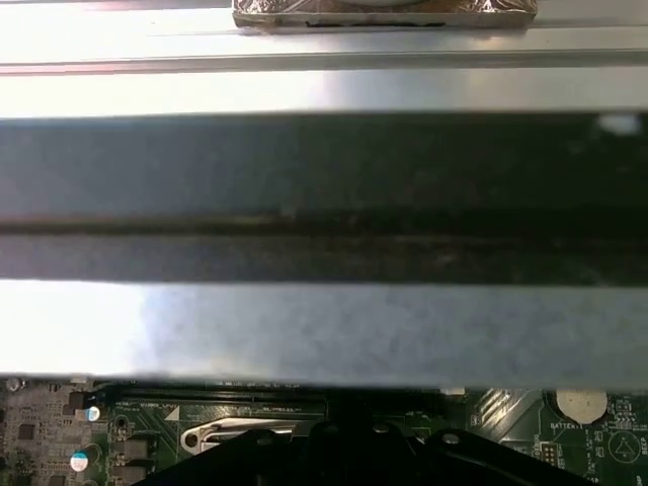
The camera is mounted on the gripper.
If I'm looking through this camera, how far away is pixel (519, 455)? Tell me briefly.
Somewhere near 13.4 centimeters.
What's the straight distance from pixel (275, 61) over to pixel (366, 45)? Tell me briefly.
Straight line: 4.9 centimeters.
What's the z-distance of pixel (167, 457) from the camera? Tell me briefly.
Roughly 17.0 centimeters.
What is the distance between the camera and pixel (366, 45)? Tell me briefly.
Approximately 21.5 centimeters.
What depth does the camera see pixel (310, 60) at? Tell me briefly.
Pixel (310, 60) sits about 21.6 centimeters away.
